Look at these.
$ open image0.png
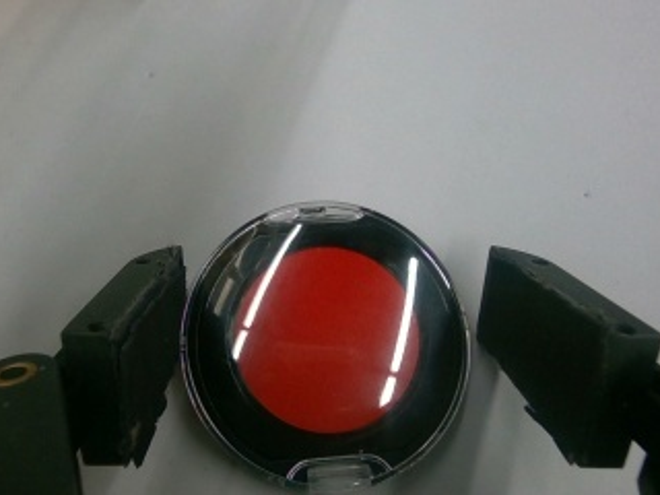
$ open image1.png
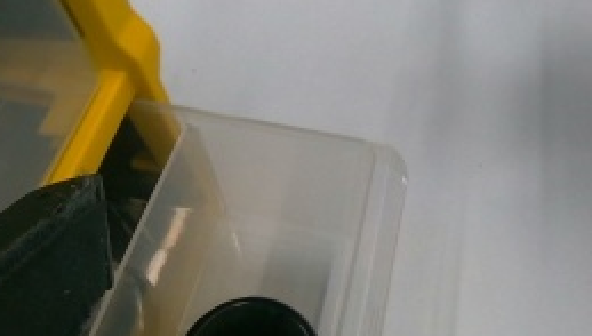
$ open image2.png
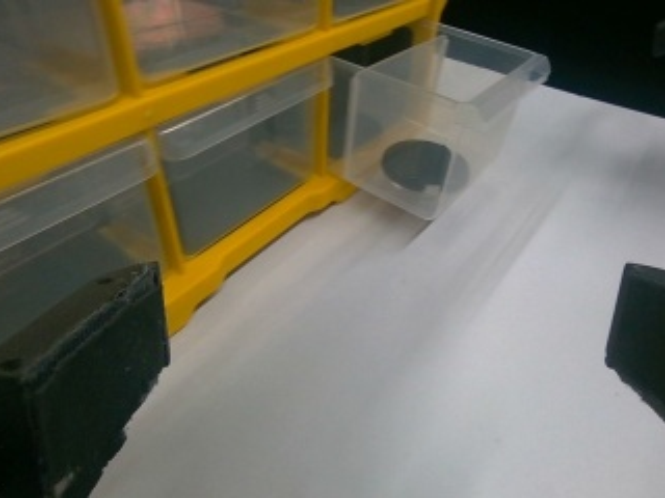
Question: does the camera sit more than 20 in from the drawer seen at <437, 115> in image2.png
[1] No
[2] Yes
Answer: [1]

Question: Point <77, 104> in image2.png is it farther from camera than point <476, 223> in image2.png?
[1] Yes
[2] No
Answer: [2]

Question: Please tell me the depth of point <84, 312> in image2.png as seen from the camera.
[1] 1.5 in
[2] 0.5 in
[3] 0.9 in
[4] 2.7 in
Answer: [4]

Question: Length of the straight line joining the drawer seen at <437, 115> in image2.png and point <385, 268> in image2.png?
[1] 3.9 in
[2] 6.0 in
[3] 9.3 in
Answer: [1]

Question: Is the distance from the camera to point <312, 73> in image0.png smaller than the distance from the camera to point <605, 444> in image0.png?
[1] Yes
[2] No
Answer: [2]

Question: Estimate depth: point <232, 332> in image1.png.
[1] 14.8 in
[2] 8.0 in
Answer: [2]

